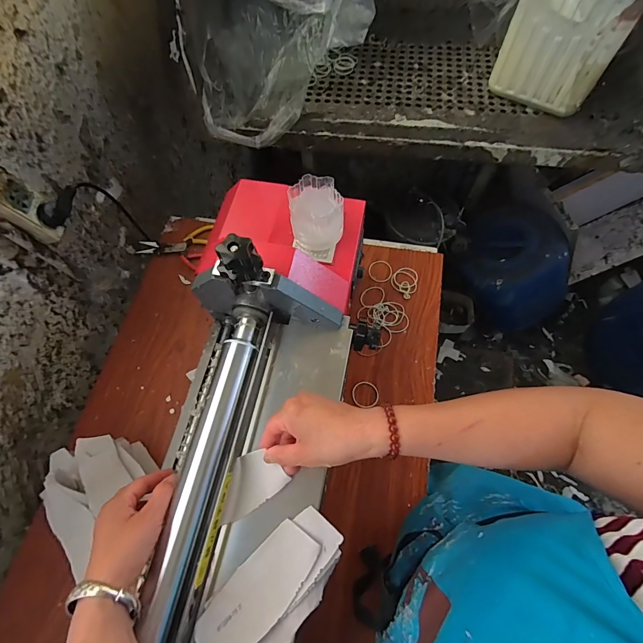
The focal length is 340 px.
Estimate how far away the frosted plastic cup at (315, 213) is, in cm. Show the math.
Endpoints: (315, 175), (315, 251)
True size ≈ 10.7 cm
Apparent size = 251 - 175 = 76 px
Depth = focal length · true size / apparent size = 340 · 10.7 / 76 = 47.9 cm
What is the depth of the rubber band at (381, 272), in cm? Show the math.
Endpoints: (367, 272), (393, 272)
True size ≈ 5.2 cm
Apparent size = 393 - 367 = 26 px
Depth = focal length · true size / apparent size = 340 · 5.2 / 26 = 68.0 cm
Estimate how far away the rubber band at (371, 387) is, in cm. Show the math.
Endpoints: (351, 394), (379, 394)
True size ≈ 5.1 cm
Apparent size = 379 - 351 = 28 px
Depth = focal length · true size / apparent size = 340 · 5.1 / 28 = 61.9 cm
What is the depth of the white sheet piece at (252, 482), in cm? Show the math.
Endpoints: (220, 523), (287, 473)
True size ≈ 9.1 cm
Apparent size = √((287 - 220)² + (523 - 473)²) = 84 px
Depth = focal length · true size / apparent size = 340 · 9.1 / 84 = 36.8 cm
